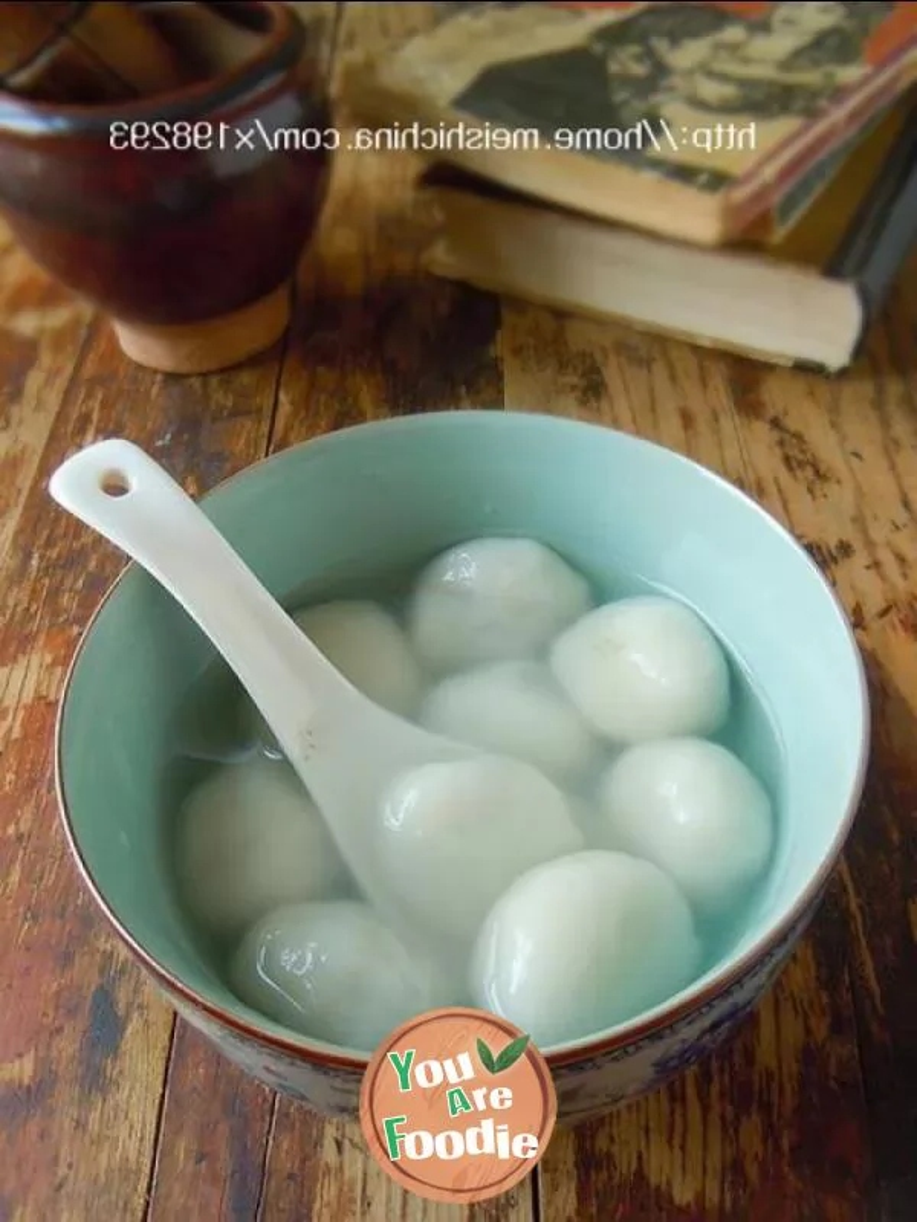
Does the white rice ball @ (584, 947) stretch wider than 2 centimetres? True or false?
True
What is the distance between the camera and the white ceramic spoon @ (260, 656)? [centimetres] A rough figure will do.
32 centimetres
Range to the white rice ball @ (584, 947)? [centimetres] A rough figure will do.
28 centimetres
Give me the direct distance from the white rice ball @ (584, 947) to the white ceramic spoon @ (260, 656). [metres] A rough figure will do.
0.08 metres
